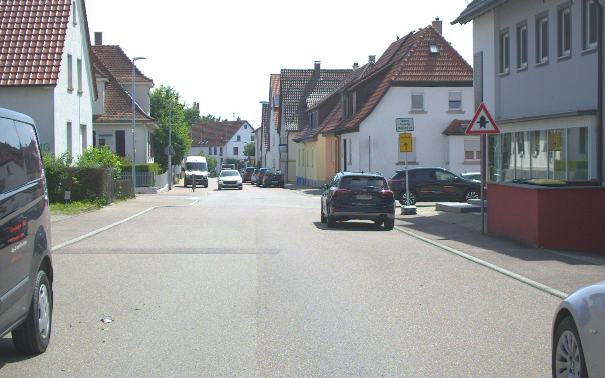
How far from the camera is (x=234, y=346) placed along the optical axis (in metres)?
9.40

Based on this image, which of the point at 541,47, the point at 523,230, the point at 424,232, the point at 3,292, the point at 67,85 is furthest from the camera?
the point at 67,85

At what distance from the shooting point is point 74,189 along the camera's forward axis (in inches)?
1437

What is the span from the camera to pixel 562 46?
29.0m

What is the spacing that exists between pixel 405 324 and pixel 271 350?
211 centimetres

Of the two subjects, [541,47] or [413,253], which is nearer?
[413,253]

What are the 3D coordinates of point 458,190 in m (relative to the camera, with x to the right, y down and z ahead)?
(6.62, 0.21, 45.37)

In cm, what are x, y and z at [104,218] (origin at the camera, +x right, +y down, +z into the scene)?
(-569, 95, 3136)

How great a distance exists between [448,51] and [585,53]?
3332 cm

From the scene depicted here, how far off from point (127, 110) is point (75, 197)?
32.5 m

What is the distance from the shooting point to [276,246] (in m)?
21.5

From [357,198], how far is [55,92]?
16.0m

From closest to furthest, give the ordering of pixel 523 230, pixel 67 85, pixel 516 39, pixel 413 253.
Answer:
pixel 413 253 → pixel 523 230 → pixel 516 39 → pixel 67 85

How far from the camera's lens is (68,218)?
101 feet

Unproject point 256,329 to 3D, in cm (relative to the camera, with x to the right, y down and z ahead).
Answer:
(-42, 137, 1037)

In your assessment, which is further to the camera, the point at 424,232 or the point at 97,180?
the point at 97,180

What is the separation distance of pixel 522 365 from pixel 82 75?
36909 millimetres

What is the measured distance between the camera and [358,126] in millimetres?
60965

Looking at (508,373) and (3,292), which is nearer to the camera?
(3,292)

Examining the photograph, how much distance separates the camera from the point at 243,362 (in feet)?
28.2

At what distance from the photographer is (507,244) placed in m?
22.3

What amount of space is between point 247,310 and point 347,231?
15429 mm

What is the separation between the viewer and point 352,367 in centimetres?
848
